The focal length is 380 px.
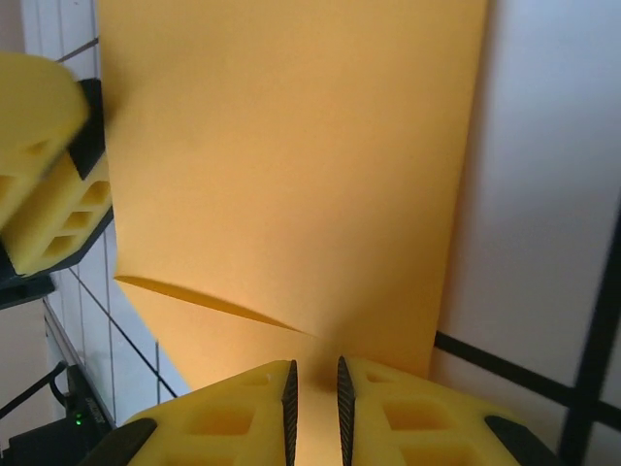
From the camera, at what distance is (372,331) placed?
0.093 meters

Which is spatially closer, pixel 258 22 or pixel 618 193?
pixel 618 193

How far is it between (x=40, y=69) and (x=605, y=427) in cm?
13.5

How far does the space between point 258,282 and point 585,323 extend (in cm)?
7.8

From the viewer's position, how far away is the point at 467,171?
3.12 inches

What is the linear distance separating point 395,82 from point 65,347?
1.782 ft

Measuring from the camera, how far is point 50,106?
8.7 centimetres

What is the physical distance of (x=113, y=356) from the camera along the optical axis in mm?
309

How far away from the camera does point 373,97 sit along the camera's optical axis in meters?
0.083

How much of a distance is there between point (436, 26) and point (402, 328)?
0.064 m

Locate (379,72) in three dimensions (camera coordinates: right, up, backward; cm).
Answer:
(1.5, 3.5, -8.1)

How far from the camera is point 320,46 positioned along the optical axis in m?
0.087

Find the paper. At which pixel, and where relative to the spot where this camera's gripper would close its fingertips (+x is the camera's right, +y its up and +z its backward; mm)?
[291,165], offset (-7, 53, -5)

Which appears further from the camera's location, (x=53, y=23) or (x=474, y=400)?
(x=53, y=23)

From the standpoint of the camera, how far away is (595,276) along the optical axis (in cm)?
6.5

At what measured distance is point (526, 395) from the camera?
7.5 centimetres

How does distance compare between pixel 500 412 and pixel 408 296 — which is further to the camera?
pixel 408 296

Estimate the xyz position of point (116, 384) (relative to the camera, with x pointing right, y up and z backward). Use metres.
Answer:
(-0.158, -0.121, -0.310)
